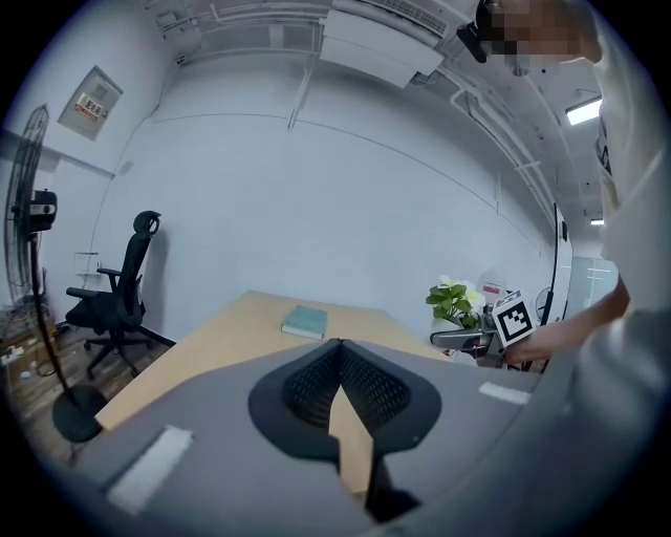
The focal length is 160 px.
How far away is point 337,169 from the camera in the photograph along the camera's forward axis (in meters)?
1.063

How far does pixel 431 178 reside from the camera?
1224mm

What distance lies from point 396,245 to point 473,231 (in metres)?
1.040

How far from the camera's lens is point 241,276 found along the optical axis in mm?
1005

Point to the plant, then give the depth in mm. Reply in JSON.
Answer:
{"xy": [454, 303], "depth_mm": 254}

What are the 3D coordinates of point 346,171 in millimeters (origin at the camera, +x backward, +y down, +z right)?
(-1078, -717, 73)

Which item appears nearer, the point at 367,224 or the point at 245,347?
the point at 245,347

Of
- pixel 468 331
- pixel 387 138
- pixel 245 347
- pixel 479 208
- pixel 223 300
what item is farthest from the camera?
pixel 479 208

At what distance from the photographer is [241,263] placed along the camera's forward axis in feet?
3.277

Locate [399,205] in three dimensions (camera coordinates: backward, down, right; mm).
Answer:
(-1179, -503, 509)

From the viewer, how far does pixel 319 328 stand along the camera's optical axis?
0.607 metres

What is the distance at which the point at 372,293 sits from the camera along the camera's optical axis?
3.918 ft

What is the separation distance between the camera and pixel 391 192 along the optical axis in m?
1.157

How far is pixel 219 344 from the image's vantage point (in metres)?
0.386

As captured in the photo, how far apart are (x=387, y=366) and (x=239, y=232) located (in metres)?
1.181

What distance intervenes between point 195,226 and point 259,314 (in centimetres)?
87.3

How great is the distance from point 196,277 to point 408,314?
1.717m

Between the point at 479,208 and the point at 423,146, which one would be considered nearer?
the point at 423,146
